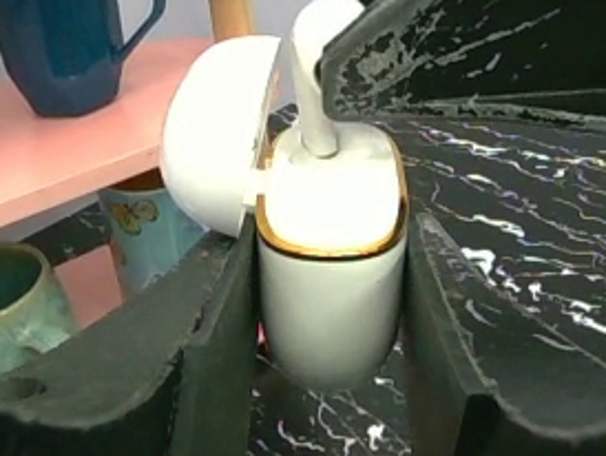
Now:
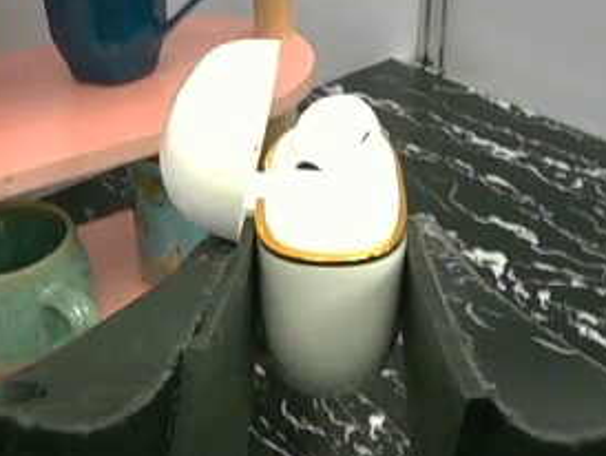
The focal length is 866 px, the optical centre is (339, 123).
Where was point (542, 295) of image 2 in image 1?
[534, 287]
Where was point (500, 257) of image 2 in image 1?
[488, 254]
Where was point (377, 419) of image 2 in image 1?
[376, 429]
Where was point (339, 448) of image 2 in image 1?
out of view
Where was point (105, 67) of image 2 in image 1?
[65, 99]
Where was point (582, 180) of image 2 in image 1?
[564, 169]
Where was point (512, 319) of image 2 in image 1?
on the gripper
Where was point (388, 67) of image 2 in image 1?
hidden
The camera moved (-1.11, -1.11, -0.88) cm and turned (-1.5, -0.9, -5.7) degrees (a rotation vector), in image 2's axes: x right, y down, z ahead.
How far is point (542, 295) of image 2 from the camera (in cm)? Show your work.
In image 1: (534, 287)
Lens distortion: small
Corrected for the turn = (534, 287) rotated by (1.5, 0.9, 5.7) degrees = (531, 283)
Parallax in y = 283 - 295 = -12 px
Pixels from centre = 283 - 123 = 160 px
Depth = (focal length · move down - pixels from centre · move ahead) / parallax = (866 · (-1.11) - 160 · (-0.88)) / (-12) = (-961.26 - (-140.8)) / (-12) = -820.46 / (-12) = 68.4 cm
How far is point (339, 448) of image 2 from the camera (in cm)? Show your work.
In image 1: out of view, so can't triangulate
Depth by eye ≈ 55.3 cm
